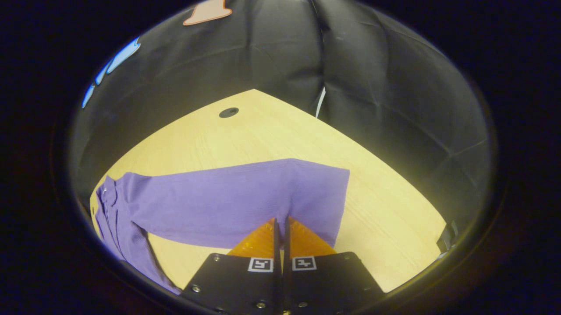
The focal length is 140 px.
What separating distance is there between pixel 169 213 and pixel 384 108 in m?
0.60

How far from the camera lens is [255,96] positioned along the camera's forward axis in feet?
1.30

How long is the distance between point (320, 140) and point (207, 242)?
0.24 metres

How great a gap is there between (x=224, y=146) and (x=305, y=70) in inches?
17.82

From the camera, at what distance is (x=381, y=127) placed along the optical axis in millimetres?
378

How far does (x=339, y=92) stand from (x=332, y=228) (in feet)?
1.58

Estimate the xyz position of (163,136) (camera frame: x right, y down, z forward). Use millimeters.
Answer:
(-347, -82, 302)

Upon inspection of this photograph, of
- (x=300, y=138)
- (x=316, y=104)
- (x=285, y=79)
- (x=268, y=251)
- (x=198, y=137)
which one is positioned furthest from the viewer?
(x=316, y=104)

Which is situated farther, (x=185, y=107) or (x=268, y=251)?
(x=185, y=107)

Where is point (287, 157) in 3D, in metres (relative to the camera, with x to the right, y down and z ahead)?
(0.010, -0.006, 0.204)

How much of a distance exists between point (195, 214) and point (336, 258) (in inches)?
6.83

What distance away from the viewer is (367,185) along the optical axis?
15.9 centimetres

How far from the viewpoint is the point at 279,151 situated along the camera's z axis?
216 millimetres

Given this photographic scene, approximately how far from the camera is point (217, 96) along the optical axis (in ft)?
1.39

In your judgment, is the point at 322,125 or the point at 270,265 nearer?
the point at 270,265

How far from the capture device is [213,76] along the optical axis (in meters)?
0.36

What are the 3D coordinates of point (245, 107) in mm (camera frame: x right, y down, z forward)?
(-93, -160, 340)

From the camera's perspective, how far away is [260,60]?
372 mm

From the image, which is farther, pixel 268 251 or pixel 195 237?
pixel 195 237

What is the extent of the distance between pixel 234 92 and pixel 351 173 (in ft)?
1.63

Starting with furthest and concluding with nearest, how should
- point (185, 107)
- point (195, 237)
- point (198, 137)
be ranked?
point (185, 107) → point (198, 137) → point (195, 237)

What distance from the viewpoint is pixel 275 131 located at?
25.2 cm

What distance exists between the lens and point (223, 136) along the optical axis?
0.26 m
